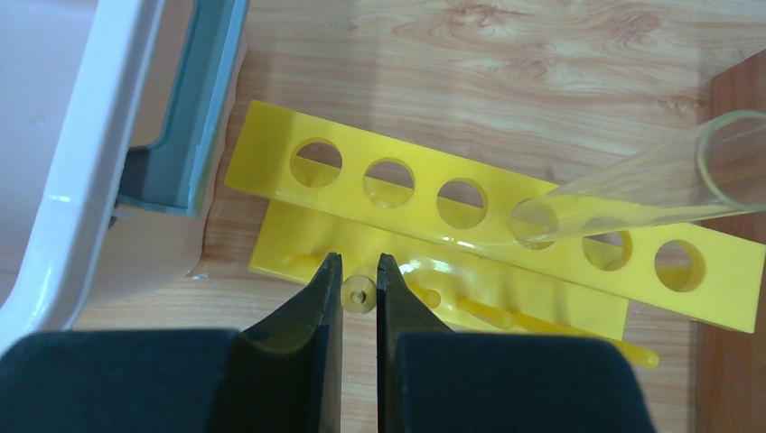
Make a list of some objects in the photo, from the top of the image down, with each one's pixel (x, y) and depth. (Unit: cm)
- white plastic container: [84, 83]; 10.7 cm
- yellow test tube rack: [359, 195]; 15.6 cm

